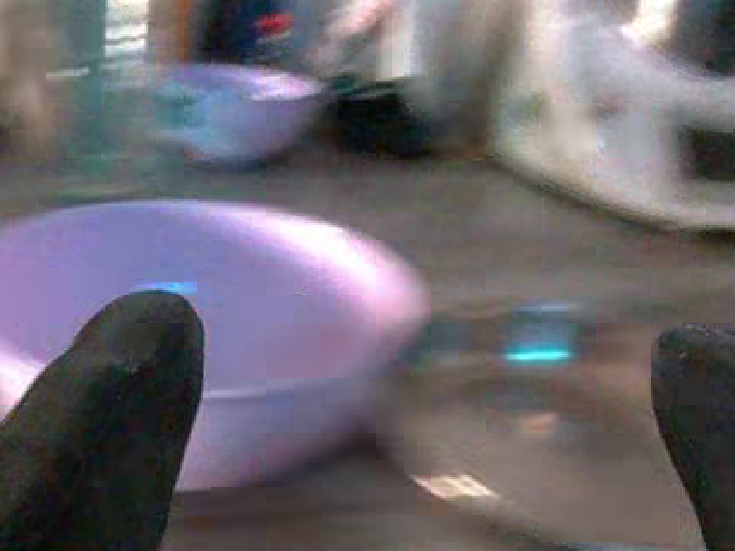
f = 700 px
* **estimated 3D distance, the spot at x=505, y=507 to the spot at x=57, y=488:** 19.2 cm
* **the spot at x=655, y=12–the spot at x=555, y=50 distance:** 10.0 cm
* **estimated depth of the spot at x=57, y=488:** 6.1 cm
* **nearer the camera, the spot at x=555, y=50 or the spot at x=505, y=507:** the spot at x=505, y=507
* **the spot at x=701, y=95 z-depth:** 58.0 cm
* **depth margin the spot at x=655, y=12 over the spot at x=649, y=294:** 14.3 cm
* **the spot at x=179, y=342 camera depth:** 8.9 cm
